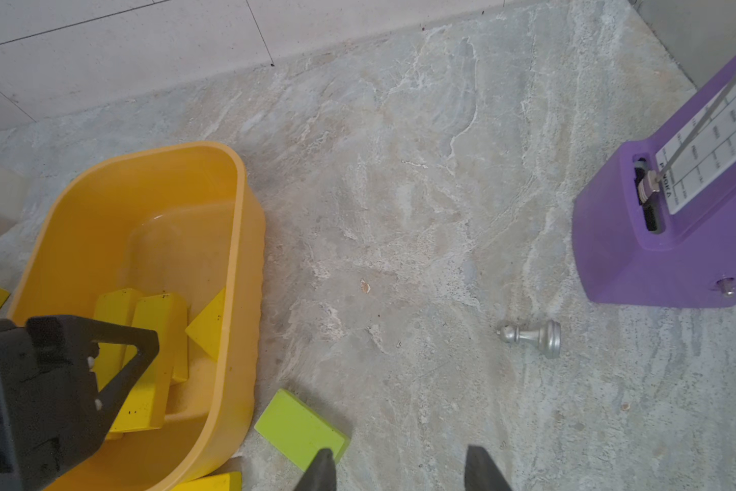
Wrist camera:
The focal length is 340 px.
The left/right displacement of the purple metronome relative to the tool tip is 16.0 centimetres to the right.
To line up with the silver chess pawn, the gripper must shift right.
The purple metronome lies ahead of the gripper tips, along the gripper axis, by 10.6 centimetres.
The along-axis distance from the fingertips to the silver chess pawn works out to 13.4 centimetres.
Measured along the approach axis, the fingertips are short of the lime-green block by 10.0 centimetres.
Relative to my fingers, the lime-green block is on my left.
